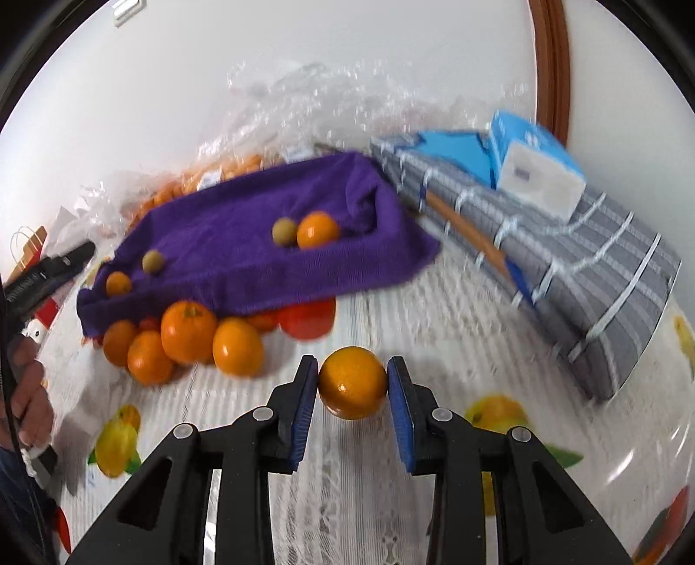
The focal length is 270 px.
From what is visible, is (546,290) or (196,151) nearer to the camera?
(546,290)

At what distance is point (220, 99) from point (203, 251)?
13.39 inches

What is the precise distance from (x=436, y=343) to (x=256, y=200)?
0.918 feet

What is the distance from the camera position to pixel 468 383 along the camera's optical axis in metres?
0.13

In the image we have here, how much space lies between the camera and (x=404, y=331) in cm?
16.0

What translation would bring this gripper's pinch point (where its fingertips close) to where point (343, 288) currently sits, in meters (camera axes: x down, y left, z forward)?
(-0.041, 0.007, 0.048)

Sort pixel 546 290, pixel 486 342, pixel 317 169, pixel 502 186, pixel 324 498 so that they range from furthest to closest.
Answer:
1. pixel 317 169
2. pixel 502 186
3. pixel 486 342
4. pixel 546 290
5. pixel 324 498

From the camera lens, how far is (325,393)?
0.11m

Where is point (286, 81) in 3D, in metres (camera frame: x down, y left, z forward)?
(-0.367, 0.113, 0.339)

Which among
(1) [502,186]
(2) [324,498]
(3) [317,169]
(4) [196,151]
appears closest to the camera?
(2) [324,498]

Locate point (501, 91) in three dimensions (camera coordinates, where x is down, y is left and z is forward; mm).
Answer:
(-389, -283, 338)

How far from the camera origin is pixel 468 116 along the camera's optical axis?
0.35 meters

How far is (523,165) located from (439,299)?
15.0 centimetres

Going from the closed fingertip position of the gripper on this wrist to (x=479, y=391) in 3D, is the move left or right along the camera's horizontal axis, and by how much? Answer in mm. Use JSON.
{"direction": "right", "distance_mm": 67}

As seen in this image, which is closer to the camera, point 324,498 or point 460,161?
point 324,498

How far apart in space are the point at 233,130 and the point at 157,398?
1.464 ft

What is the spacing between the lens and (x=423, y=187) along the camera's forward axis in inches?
8.47

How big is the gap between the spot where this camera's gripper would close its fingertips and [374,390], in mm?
27

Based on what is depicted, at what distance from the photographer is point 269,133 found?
0.37 meters

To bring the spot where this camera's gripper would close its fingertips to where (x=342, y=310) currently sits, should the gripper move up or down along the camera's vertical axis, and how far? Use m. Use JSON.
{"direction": "up", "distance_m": 0.027}

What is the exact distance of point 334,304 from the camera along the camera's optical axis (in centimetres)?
18.3

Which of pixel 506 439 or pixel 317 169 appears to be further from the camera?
pixel 317 169

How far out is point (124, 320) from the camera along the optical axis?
0.539 ft

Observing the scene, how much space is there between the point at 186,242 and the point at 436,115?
417 millimetres

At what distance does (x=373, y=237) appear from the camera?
16.7cm

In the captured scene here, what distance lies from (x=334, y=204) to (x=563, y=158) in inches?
9.46

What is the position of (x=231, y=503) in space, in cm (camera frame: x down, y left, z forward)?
(4.6, 2.7, 4.2)
